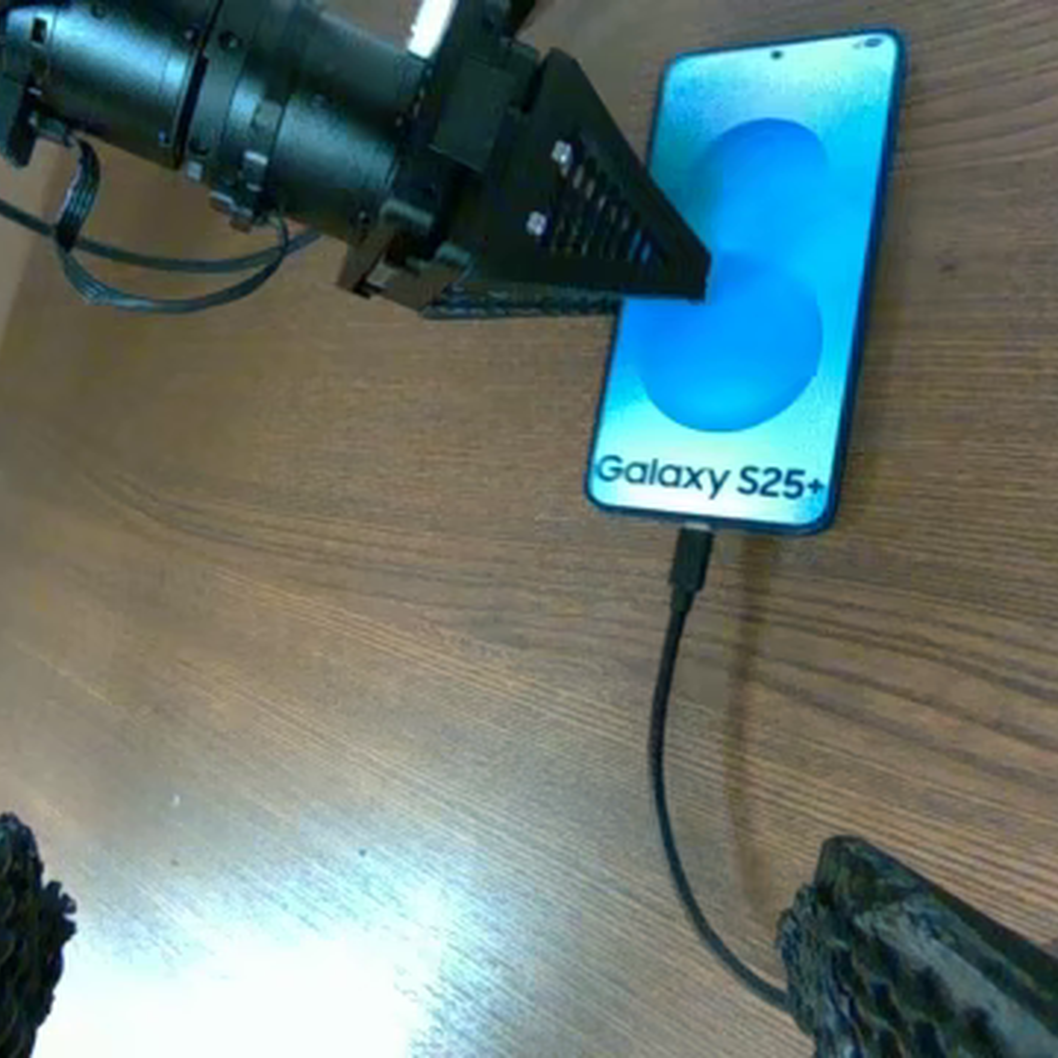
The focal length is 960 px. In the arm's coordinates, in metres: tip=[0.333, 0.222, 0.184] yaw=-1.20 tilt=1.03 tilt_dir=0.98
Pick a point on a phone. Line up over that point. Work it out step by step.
Phone: at (724, 407)
Spot straight below the gripper: (996, 877)
Gap right in the image ≈ -0.052 m
Gap up in the image ≈ 0.139 m
Image right, in the arm's axes = (cos(yaw), sin(yaw)) = (cos(-1.20), sin(-1.20)) = (0.362, -0.932)
Image up, in the arm's axes = (-sin(yaw), cos(yaw)) = (0.932, 0.362)
Move = gap right × image right + gap up × image up = -0.052 × (0.362, -0.932) + 0.139 × (0.932, 0.362) = (0.111, 0.099) m
Goal = tip + move = (0.333, 0.222) + (0.111, 0.099) = (0.444, 0.321) m
Length of the move = √(0.111² + 0.099²) = 0.149 m
Already lined up (within 0.02 m)? 0.149 ≥ 0.02, so no
